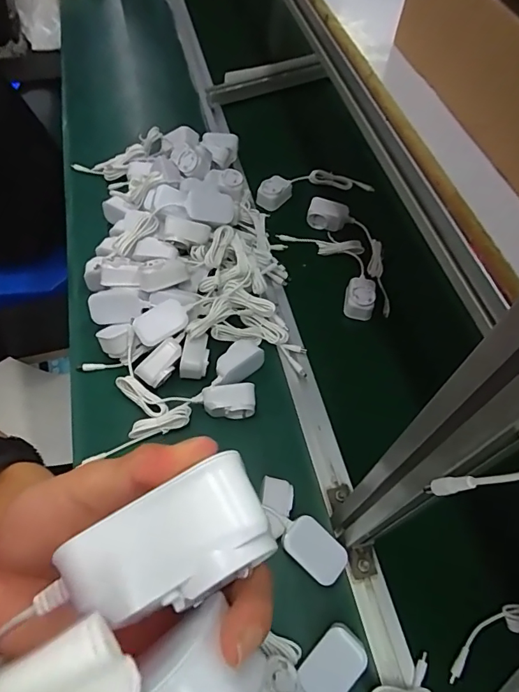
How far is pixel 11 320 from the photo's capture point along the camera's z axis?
1.21m

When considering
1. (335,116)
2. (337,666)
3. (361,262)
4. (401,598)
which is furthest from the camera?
(335,116)

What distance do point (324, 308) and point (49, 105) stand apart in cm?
89.2

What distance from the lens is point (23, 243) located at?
4.014 ft

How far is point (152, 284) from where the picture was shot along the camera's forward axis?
2.062ft

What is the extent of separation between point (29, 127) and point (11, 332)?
0.52 metres

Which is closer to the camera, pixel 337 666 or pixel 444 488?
pixel 444 488

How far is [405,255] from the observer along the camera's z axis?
0.82 metres

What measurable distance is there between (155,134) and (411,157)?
650 millimetres

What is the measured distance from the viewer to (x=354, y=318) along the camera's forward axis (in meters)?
0.71

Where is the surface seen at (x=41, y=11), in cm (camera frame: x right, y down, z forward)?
(-57.2, -88.0, 118.7)

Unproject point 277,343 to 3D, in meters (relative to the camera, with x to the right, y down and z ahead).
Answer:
(0.027, -0.004, 0.664)

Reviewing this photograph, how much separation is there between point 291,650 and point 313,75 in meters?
1.11

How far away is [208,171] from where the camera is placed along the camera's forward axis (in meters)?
0.77

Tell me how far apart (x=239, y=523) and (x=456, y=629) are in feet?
1.54

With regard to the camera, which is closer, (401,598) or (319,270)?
(401,598)

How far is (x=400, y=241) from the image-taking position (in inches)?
33.01

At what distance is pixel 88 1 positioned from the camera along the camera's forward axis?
1267 mm

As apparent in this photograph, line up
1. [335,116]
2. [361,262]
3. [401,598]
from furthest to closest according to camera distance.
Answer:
1. [335,116]
2. [361,262]
3. [401,598]

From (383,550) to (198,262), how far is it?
460 millimetres

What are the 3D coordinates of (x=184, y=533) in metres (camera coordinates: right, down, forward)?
(-0.024, 0.061, 0.146)

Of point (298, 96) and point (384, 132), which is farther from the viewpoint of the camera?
point (298, 96)

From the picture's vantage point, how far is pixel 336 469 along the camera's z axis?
1.917ft
